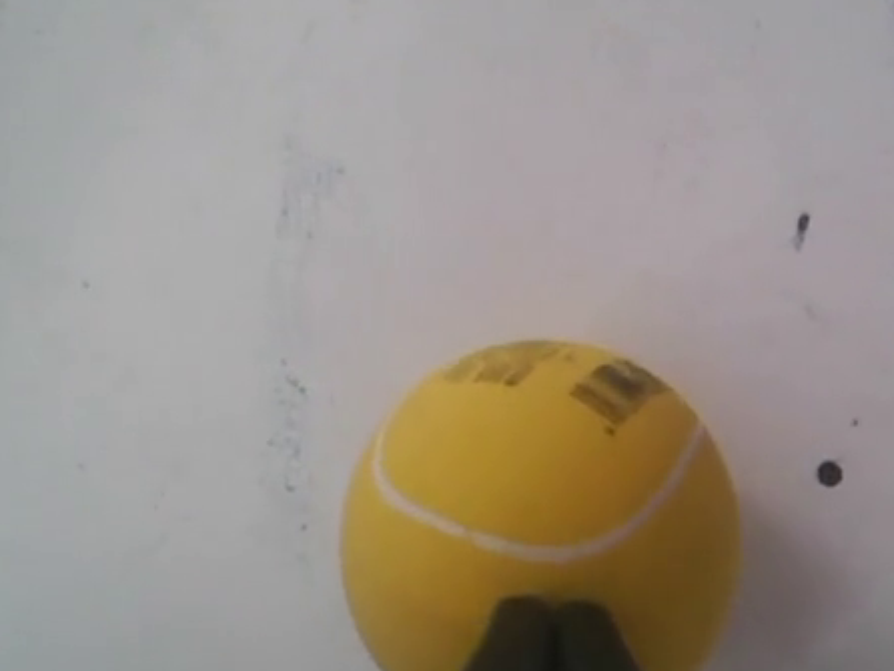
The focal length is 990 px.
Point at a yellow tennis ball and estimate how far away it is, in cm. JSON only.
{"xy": [544, 469], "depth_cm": 12.4}
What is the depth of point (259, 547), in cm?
18.4
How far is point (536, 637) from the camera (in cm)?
10.5
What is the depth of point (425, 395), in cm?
13.5
